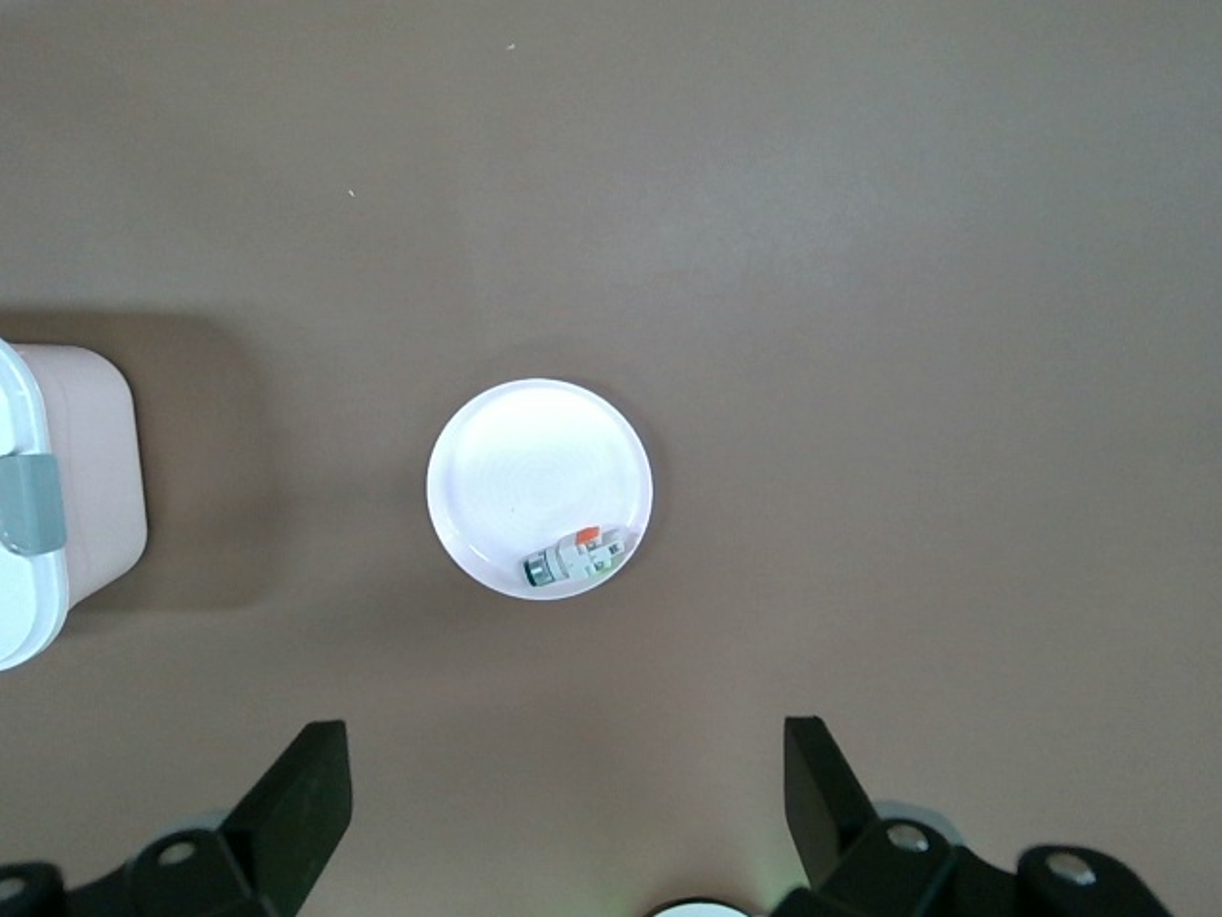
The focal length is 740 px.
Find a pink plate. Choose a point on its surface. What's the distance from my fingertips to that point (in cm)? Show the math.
Where the fingertips would meet: pixel (566, 730), depth ~ 16.4 cm
Pink plate: pixel (518, 467), depth ~ 61.4 cm
Ahead = object depth - fingertip depth = 61.4 - 16.4 = 45.0 cm
Right of the fingertips ~ -6.9 cm
Down from the fingertips ~ -5.5 cm
Straight-line distance = sqrt(ahead**2 + right**2 + down**2) = sqrt(45.0**2 + (-6.9)**2 + (-5.5)**2) = 45.9 cm
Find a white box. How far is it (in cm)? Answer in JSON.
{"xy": [60, 478], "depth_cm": 50.3}
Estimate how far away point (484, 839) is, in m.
0.678
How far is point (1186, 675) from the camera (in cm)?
63.6
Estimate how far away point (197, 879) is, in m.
0.097
